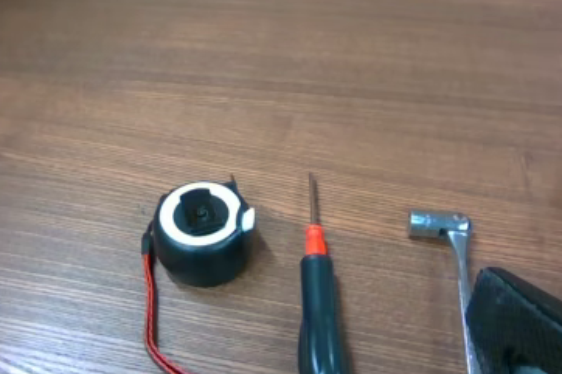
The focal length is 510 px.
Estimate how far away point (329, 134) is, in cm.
37.1
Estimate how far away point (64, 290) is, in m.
0.275
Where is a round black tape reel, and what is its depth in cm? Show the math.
Pixel: (205, 218)
Edges: (203, 182), (203, 286)
Span in the image = 286 - 182 = 104 px
Actual span ≈ 5.6 cm
Depth = focal length * actual span / span in the image = 510 * 5.6 / 104 = 27.5 cm
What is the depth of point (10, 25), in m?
0.533
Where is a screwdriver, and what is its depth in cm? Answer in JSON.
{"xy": [322, 360], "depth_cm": 21.9}
